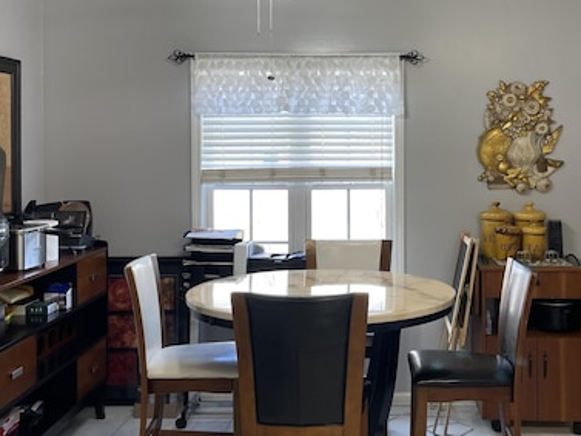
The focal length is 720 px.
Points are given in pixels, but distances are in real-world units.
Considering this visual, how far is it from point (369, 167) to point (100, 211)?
5.28ft

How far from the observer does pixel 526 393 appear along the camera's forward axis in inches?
149

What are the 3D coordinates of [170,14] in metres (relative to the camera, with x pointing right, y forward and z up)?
(-0.71, 4.29, 1.20)

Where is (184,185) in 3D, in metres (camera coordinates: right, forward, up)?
(-0.62, 4.37, 0.20)

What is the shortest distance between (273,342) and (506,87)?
2.39 m

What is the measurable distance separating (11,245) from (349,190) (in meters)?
1.87

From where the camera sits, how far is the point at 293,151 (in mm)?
4295

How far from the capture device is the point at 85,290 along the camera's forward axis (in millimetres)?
3946

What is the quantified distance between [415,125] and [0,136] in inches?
88.7

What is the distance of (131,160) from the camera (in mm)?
4386

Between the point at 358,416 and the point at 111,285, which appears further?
the point at 111,285

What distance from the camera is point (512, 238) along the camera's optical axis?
12.9 ft

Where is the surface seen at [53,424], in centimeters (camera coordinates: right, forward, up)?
(-114, 372, -99)

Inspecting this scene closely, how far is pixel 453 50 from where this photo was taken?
4.12 m

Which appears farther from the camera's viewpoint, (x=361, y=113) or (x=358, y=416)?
(x=361, y=113)

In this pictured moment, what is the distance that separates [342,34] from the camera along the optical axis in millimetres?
4182

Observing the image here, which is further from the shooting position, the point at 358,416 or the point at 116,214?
the point at 116,214

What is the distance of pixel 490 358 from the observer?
3.07 m

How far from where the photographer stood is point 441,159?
418 centimetres

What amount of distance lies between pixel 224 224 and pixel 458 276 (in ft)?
4.77

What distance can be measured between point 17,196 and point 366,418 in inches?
92.9
